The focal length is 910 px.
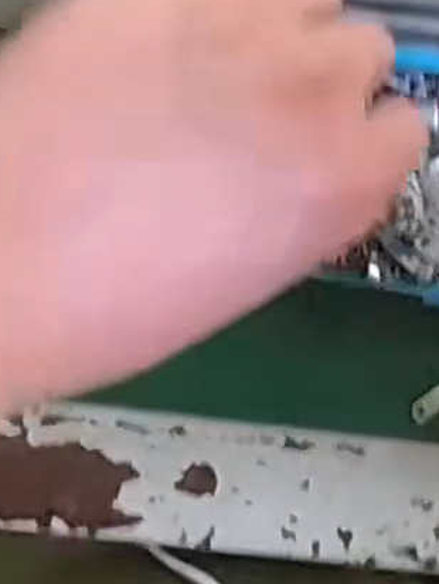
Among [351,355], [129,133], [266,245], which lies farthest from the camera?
[351,355]

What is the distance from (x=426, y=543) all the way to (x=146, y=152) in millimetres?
185

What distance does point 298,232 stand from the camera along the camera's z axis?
0.611 feet

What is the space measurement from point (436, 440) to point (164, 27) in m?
0.175

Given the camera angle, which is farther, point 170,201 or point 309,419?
point 309,419

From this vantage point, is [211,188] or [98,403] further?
[98,403]

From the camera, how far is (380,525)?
295 mm

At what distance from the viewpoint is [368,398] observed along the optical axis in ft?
0.954

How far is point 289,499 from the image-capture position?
29.3cm

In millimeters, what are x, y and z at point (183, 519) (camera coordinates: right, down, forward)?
(-11, 70, 293)

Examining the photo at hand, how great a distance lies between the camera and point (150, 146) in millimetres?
164

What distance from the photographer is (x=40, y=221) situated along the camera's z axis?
161 millimetres

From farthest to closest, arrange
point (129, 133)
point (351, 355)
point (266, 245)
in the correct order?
point (351, 355), point (266, 245), point (129, 133)

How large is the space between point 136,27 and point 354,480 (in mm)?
175

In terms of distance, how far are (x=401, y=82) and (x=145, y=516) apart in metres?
0.155

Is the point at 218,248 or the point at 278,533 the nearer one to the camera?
the point at 218,248

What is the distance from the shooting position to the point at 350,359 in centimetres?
28.6

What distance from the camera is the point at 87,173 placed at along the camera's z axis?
6.39 inches

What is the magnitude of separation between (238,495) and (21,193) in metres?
0.159

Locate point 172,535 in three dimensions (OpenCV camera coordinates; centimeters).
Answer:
(-1.5, 7.4, 29.4)

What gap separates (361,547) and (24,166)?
188 mm

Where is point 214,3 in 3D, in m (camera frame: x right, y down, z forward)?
(-0.001, -0.059, 0.179)

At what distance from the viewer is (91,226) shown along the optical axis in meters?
0.163
